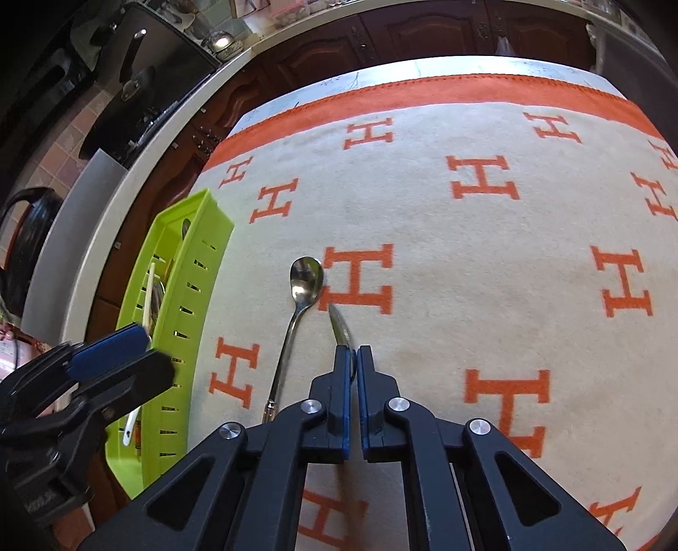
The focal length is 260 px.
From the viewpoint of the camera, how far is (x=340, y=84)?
11.65 inches

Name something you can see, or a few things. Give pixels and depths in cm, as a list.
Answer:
- small steel spoon [292,326]: 16.0 cm
- green utensil tray [182,306]: 17.7 cm
- larger spoon [339,324]: 14.9 cm

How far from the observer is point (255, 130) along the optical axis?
1.041 feet

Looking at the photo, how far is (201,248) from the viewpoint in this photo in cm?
19.6

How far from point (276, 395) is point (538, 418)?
14.9 centimetres

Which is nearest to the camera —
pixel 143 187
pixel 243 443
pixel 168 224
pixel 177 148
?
pixel 243 443

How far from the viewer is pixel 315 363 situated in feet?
0.486

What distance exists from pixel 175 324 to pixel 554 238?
27.0 centimetres

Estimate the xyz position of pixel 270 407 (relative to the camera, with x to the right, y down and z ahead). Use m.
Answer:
(-0.049, 0.071, 0.144)

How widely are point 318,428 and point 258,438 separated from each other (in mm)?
19

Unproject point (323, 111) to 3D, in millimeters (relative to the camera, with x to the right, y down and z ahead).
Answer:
(-32, -220, 263)

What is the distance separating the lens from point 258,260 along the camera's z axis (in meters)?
0.199

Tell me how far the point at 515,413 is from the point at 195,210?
0.303 meters

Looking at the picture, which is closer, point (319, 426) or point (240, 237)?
point (319, 426)

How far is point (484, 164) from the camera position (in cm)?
15.5

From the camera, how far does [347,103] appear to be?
251 mm

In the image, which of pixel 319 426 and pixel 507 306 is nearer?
pixel 319 426

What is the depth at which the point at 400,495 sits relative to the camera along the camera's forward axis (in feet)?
0.335
